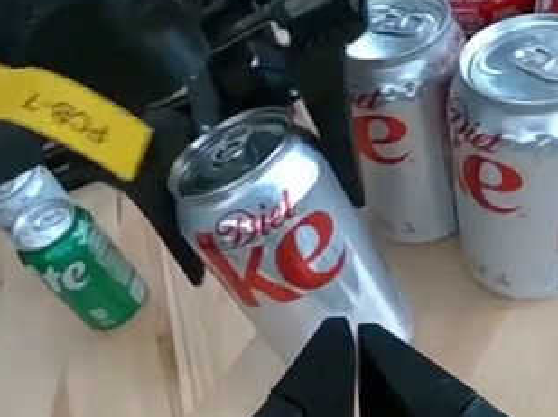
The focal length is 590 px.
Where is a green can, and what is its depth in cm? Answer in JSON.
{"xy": [69, 251], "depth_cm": 45.3}
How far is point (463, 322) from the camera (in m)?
0.29
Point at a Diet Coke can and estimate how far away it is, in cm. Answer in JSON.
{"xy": [401, 58], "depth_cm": 23.9}
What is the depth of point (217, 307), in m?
0.52
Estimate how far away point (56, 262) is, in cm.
45.2
